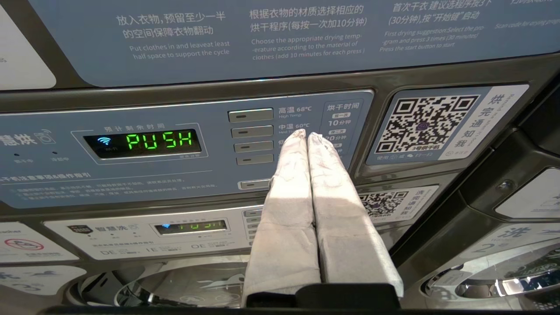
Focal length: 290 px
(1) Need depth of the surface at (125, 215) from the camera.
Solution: Its depth is about 26.7 cm.
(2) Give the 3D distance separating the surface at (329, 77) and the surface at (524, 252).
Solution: Around 57.2 cm, point to point.
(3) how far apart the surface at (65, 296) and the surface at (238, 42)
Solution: They're about 59.7 cm apart.
